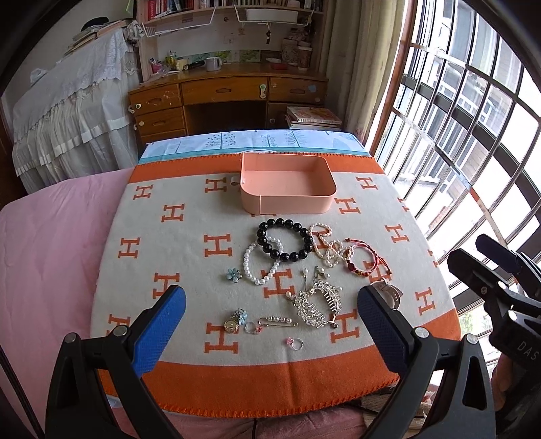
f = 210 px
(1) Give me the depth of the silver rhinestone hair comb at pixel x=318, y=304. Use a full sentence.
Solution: In this image, the depth of the silver rhinestone hair comb at pixel x=318, y=304 is roughly 28.5 centimetres.
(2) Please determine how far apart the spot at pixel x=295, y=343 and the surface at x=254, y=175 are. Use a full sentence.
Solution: distance from the spot at pixel x=295, y=343 to the surface at x=254, y=175 is roughly 33.9 centimetres
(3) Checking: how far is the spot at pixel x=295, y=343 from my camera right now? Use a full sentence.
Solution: Relative to the camera, the spot at pixel x=295, y=343 sits at a depth of 25.0 centimetres.
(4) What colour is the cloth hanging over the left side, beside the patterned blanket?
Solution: Pale pink
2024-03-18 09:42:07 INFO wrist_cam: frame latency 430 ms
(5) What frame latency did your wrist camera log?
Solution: The logged frame latency was 430 ms.
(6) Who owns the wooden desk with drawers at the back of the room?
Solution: Can't tell from the photo
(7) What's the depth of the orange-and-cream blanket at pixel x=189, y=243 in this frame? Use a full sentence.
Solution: The orange-and-cream blanket at pixel x=189, y=243 appears at a camera distance of 33.6 centimetres.
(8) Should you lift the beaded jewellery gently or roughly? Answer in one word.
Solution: Gently
